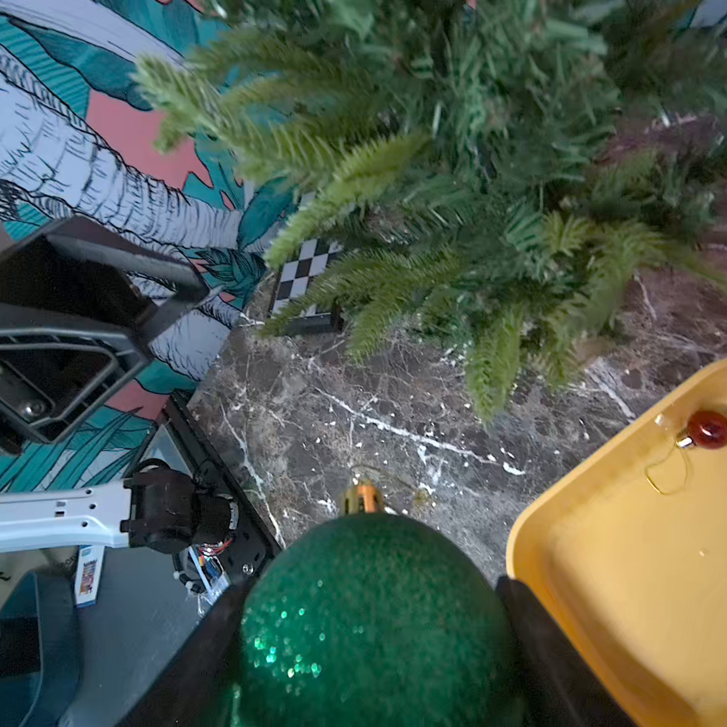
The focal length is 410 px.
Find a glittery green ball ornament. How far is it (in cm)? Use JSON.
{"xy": [375, 629], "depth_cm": 6.5}
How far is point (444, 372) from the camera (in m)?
0.47
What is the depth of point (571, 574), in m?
0.34
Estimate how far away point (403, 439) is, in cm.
47.9
